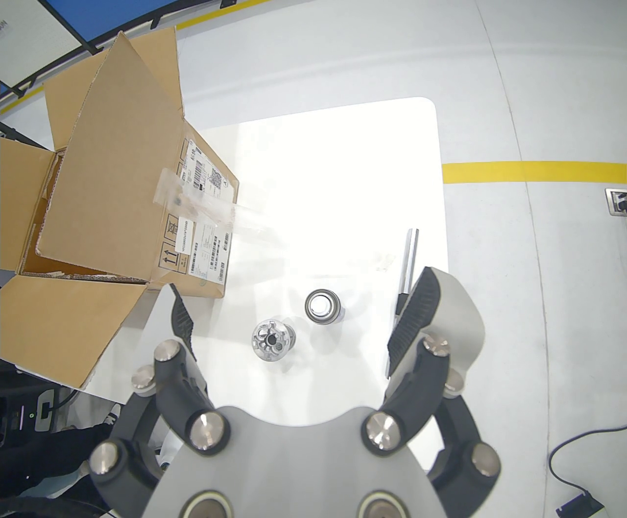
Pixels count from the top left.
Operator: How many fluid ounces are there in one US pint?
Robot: There are 16 US fluid ounces in one US pint.
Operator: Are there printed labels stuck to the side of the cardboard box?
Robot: Yes, there are.
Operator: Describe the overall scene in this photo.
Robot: A two-fingered gripper reaches over a white table holding two small round metallic parts and a slim metallic item. An open cardboard box with shipping labels sits on the left side of the table. The floor around it is light grey with yellow stripes.
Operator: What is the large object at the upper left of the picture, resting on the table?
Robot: An open cardboard box
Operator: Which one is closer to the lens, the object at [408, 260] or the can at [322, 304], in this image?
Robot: can
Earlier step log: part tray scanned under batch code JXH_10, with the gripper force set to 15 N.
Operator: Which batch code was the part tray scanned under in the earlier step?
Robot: The part tray was scanned under batch code JXH_10.
